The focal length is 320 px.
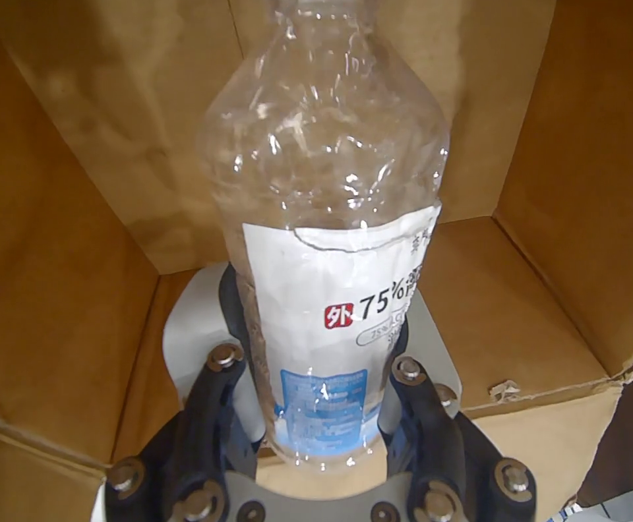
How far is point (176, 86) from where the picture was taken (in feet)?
0.603

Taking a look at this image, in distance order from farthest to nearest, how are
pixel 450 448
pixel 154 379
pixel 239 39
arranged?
pixel 154 379 > pixel 239 39 > pixel 450 448

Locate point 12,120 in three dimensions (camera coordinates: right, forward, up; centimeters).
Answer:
(-15.2, 15.5, 7.1)

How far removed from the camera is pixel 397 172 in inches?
2.70

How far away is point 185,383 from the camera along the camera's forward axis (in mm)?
93

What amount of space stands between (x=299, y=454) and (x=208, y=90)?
0.639ft

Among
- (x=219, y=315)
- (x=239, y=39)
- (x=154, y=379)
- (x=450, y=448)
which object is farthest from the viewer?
(x=154, y=379)

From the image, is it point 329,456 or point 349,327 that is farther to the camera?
point 329,456

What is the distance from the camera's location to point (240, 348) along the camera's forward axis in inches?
3.52

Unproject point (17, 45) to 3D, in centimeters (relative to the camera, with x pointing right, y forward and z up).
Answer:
(-15.4, 15.8, 11.2)

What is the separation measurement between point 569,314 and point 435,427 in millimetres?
179

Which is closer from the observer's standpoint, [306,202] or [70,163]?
[306,202]

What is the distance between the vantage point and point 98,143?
0.197 meters

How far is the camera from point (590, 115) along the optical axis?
16.0 centimetres

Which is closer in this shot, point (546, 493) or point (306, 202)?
point (306, 202)

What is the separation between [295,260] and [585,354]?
199 mm

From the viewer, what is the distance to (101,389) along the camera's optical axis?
170 millimetres

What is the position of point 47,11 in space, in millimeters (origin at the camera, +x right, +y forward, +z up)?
(-132, 152, 123)

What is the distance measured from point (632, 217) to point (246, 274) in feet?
0.593

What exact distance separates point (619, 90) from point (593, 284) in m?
0.098

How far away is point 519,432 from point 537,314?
0.075 meters

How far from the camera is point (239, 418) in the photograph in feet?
0.276

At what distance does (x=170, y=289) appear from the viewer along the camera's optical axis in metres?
0.258
